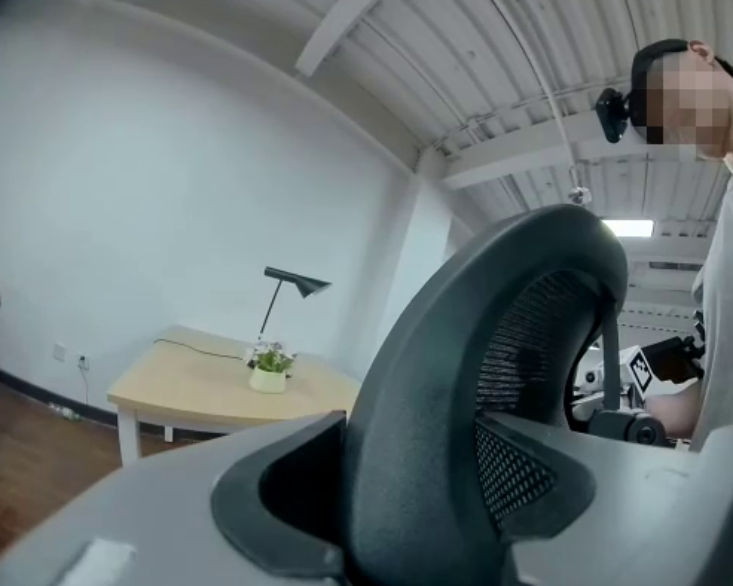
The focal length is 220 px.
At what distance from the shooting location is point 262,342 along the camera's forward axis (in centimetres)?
75.6

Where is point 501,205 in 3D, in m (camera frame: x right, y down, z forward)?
(1.719, -1.170, 2.502)

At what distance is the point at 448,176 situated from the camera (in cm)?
199.2

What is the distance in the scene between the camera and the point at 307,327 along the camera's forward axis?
5.398ft

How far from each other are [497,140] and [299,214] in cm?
180.3

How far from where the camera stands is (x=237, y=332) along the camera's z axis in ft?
4.51

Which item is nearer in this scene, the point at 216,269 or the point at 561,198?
the point at 216,269

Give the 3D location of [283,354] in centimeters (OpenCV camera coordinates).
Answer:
(-29.0, 20.9, 74.7)

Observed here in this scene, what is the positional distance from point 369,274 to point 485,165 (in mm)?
1392

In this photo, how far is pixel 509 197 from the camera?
2.27 m

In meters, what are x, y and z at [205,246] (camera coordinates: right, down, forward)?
(-0.987, -0.292, 1.254)

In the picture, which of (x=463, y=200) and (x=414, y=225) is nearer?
(x=414, y=225)

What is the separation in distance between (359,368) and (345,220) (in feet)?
3.94

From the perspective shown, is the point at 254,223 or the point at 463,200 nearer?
the point at 254,223

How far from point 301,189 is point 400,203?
3.153ft

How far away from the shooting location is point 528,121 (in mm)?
1313

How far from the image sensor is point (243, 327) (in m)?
1.40

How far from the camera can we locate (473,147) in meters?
1.81

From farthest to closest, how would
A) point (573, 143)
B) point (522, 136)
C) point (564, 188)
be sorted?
point (564, 188), point (522, 136), point (573, 143)

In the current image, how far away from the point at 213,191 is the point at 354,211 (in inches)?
40.78

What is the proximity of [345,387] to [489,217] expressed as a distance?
302.0cm

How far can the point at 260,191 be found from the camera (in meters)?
1.41

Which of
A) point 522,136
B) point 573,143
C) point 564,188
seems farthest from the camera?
point 564,188
